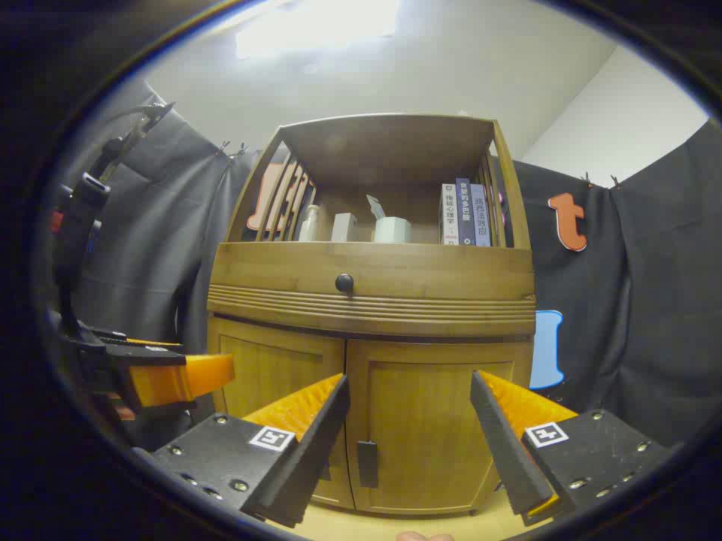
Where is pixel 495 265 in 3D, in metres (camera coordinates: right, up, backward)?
(0.179, 0.008, -0.289)

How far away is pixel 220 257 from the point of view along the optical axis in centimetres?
39.1

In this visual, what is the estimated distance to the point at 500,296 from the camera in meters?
0.275

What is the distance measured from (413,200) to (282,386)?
63.1cm

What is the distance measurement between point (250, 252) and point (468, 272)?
1.121ft

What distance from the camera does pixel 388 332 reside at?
290mm

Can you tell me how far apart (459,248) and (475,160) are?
42.3cm

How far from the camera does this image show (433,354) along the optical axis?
11.24 inches

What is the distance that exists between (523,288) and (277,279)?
0.353 metres

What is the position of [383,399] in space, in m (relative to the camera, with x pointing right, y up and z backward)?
(0.023, -0.199, -0.288)

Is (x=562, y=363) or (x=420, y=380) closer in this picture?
(x=420, y=380)

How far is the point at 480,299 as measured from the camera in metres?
0.279

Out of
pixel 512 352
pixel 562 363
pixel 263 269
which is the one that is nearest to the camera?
pixel 512 352

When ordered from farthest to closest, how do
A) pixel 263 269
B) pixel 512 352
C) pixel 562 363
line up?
pixel 562 363, pixel 263 269, pixel 512 352

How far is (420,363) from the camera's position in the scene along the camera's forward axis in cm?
28.8

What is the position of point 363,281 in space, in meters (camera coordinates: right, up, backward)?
(0.003, -0.016, -0.318)

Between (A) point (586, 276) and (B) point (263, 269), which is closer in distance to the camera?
(B) point (263, 269)

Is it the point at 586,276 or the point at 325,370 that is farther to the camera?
the point at 586,276

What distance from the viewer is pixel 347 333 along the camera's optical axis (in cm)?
31.7

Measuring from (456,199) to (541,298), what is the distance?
630 millimetres

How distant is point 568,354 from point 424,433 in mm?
840

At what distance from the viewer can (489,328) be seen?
0.265 metres

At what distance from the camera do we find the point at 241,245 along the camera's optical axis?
39.0cm
